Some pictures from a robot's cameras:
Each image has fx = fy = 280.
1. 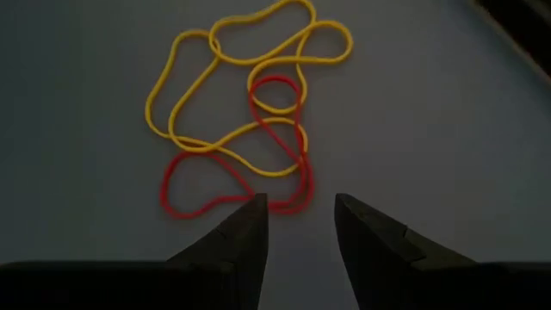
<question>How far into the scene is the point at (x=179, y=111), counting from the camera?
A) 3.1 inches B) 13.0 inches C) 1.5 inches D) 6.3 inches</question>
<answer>D) 6.3 inches</answer>
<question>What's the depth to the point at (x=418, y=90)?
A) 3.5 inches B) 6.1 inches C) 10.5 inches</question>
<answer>B) 6.1 inches</answer>
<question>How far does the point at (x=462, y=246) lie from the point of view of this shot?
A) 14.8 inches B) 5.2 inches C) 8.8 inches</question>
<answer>B) 5.2 inches</answer>
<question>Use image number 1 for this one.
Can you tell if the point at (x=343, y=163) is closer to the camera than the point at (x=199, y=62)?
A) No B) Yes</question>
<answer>B) Yes</answer>
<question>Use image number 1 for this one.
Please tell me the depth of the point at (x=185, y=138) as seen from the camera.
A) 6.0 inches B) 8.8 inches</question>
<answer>A) 6.0 inches</answer>
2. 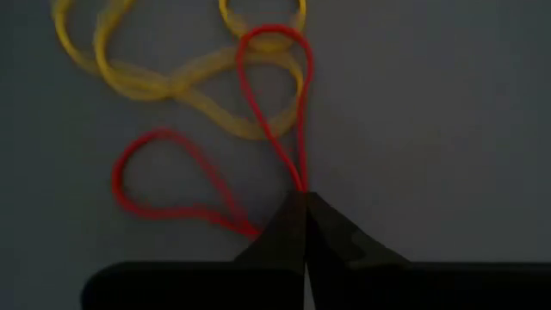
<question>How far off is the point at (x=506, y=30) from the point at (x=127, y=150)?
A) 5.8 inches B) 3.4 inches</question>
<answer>A) 5.8 inches</answer>
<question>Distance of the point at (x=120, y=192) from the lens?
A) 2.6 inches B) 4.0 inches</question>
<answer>B) 4.0 inches</answer>
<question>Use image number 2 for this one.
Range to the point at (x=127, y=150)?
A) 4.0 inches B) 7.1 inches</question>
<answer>A) 4.0 inches</answer>
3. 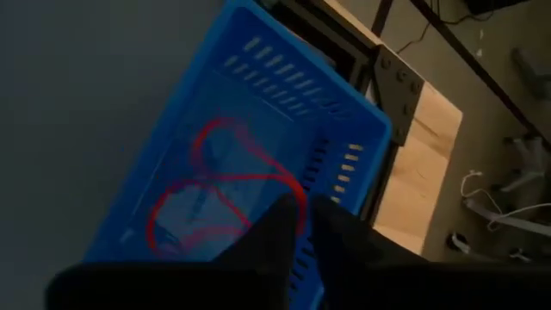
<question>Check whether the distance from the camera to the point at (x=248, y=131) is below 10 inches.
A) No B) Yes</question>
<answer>B) Yes</answer>
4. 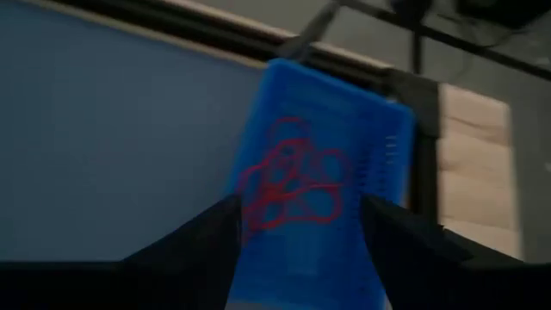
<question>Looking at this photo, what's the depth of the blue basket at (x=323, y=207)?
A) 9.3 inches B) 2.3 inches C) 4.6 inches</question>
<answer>A) 9.3 inches</answer>
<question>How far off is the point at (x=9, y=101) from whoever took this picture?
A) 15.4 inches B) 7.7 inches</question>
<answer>B) 7.7 inches</answer>
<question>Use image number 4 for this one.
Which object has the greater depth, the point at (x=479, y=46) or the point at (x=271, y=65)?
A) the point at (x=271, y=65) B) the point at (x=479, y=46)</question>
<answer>B) the point at (x=479, y=46)</answer>
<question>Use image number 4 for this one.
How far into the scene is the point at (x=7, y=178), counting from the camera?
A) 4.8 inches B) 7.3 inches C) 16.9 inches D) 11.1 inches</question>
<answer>B) 7.3 inches</answer>
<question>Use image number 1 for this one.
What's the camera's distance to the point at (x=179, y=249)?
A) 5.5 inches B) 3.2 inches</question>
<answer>A) 5.5 inches</answer>
